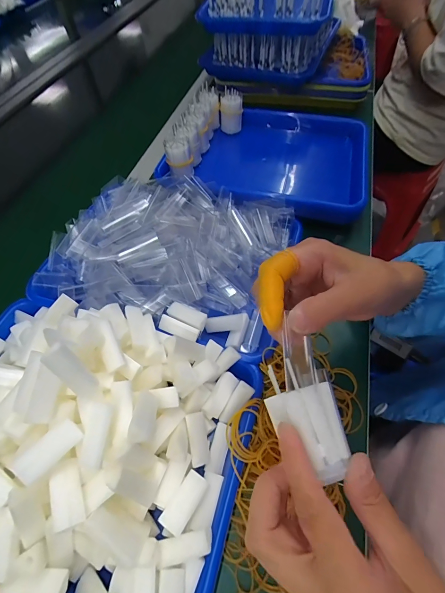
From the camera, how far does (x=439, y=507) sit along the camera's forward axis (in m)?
0.23

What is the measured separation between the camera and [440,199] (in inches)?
57.22

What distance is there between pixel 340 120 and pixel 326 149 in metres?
0.06

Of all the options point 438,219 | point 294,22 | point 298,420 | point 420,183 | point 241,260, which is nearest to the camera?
point 298,420

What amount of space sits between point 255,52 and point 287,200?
1.478ft

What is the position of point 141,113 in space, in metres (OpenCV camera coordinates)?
(-0.269, -0.610, 0.998)

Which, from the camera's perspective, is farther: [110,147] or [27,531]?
[110,147]

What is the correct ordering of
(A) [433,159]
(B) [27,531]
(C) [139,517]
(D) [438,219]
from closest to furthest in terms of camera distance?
(B) [27,531] < (C) [139,517] < (A) [433,159] < (D) [438,219]

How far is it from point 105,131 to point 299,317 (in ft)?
4.16

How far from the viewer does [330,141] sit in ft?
1.91

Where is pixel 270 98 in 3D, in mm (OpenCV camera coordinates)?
(114, -471, 711)

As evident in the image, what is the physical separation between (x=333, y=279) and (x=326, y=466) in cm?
12.3

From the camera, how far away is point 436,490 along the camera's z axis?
23.4 centimetres

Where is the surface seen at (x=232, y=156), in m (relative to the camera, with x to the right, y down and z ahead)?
(0.019, -0.278, 0.592)

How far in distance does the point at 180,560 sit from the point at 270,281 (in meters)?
0.23

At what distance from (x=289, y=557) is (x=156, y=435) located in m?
0.15

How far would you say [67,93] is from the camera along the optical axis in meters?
1.92

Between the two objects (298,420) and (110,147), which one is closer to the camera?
(298,420)

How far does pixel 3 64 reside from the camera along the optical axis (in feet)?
4.33

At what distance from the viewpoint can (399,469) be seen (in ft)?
0.97

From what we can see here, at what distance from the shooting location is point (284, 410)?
184 mm

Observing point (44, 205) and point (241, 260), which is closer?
point (241, 260)

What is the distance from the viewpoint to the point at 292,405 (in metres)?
0.18
